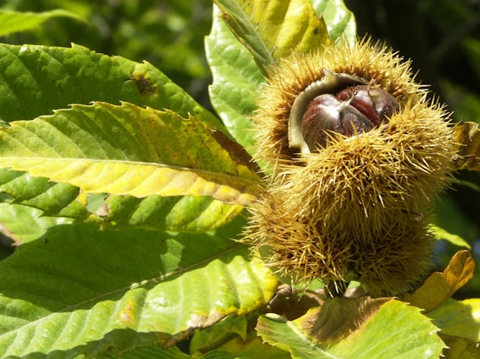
From where this photo was taken, how far away is the green serrated leaf at (7, 99) in millimetres? No need to be exact. Say it as you would aloud.
three hundred ninety-three millimetres
how far away is the brown spine cluster at (350, 171) from the green serrated leaf at (7, 99)
Measure in millimetres. No need to be exact. Say it as you would aloud.
one hundred twelve millimetres
Range to the shaded leaf at (96, 297) in millimetres? No need to be exact. Say it as you would aloud.
three hundred seventy-three millimetres
900 millimetres — is the point at (11, 302) closer than that to the camera? Write 1 for yes and 0 for no.
1
